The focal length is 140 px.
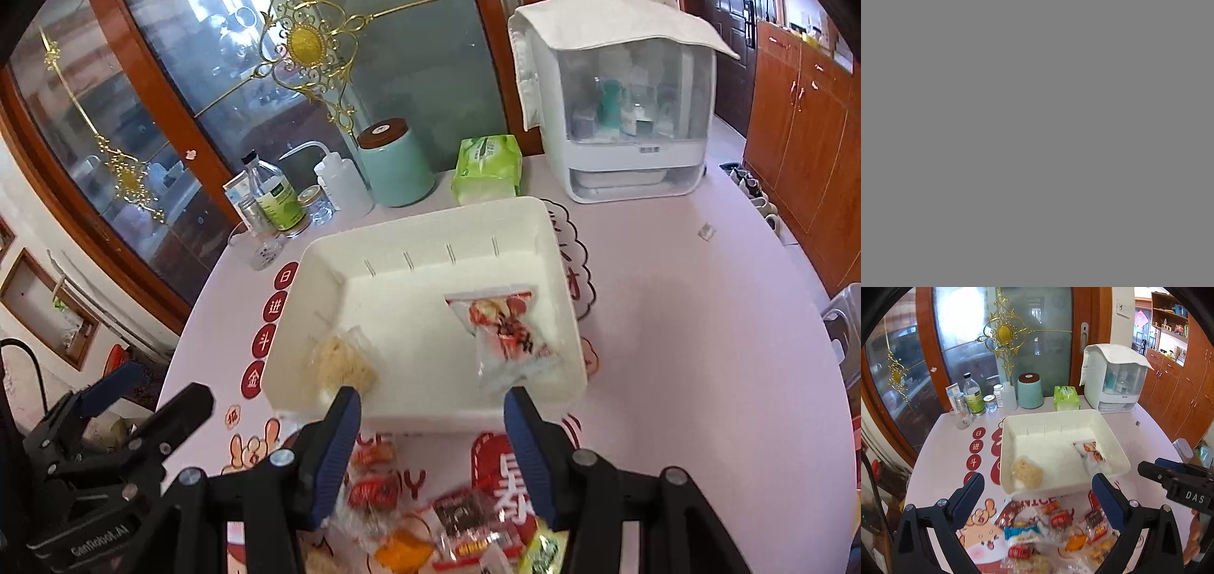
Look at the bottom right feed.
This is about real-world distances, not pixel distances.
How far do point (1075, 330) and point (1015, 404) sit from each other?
0.433 meters

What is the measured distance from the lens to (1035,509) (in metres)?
0.303

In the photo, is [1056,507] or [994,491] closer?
[1056,507]

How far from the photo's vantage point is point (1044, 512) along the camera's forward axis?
28.4cm

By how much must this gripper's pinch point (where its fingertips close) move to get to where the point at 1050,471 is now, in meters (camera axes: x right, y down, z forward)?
(0.040, 0.063, 0.243)

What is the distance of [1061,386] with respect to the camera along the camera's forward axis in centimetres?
58.4

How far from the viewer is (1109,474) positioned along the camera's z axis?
336 millimetres

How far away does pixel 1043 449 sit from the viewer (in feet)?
1.403

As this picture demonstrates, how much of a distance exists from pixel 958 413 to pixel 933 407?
1.397m

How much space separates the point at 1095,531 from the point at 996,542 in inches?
9.32

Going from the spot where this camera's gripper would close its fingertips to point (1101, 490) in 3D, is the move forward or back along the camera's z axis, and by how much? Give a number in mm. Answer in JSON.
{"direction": "back", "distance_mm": 41}

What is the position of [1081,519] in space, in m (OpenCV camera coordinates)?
(0.109, 0.203, 0.276)

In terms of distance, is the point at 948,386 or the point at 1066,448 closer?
the point at 1066,448

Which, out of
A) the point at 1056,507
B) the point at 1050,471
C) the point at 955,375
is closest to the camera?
the point at 1056,507

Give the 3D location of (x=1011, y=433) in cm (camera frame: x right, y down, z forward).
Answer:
(-8.5, -0.9, 44.7)

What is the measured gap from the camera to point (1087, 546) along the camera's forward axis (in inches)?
8.77

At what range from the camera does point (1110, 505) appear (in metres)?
0.072

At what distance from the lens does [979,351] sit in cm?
46.2

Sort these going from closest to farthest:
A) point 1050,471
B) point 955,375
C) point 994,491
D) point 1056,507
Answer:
point 1056,507
point 994,491
point 1050,471
point 955,375

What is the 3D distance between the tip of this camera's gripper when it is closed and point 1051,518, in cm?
20.0

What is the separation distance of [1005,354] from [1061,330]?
10.49 inches

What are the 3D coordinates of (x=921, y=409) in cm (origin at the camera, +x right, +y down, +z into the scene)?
(-136.9, -31.7, 116.5)

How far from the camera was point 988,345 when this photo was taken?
1.472 ft

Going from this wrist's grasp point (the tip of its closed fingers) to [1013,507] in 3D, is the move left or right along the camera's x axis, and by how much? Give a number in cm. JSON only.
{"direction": "left", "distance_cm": 5.6}

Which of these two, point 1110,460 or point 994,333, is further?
point 994,333

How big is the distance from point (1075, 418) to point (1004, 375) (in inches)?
14.86

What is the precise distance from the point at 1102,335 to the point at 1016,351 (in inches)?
15.74
